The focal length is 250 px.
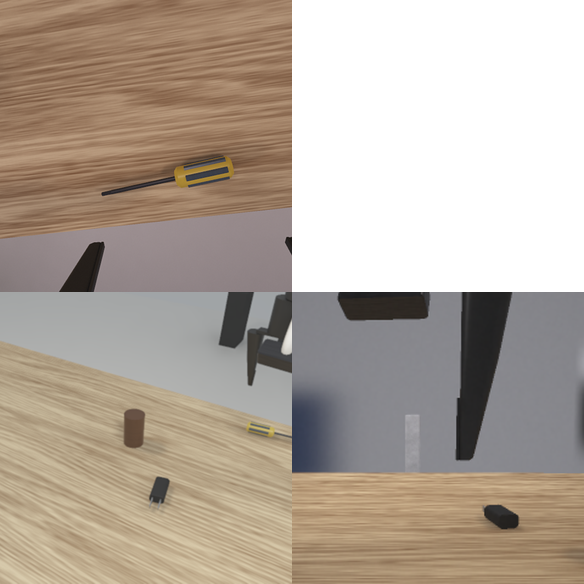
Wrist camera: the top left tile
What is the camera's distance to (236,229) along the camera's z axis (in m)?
1.455

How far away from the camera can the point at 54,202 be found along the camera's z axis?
10.74 inches

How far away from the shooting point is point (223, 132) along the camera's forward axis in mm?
220

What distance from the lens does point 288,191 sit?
24.6cm

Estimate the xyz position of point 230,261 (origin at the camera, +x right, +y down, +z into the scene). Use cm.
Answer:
(55.8, 76.4, 159.8)

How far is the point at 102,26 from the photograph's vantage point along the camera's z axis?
18.5cm

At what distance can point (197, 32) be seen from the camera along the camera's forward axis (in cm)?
18.2

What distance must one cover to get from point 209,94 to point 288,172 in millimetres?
117

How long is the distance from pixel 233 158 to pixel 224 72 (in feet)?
0.271

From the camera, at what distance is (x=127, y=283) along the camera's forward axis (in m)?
1.772

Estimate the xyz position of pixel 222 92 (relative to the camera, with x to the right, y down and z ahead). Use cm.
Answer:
(6.4, -4.5, 20.2)

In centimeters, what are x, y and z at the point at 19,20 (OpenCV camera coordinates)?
(-9.2, -9.2, 18.8)

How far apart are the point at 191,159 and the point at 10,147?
0.564 ft

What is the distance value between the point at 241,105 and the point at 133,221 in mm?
170

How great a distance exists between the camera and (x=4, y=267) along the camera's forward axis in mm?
1753

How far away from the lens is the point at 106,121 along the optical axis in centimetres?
22.3

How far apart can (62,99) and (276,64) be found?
0.581 feet
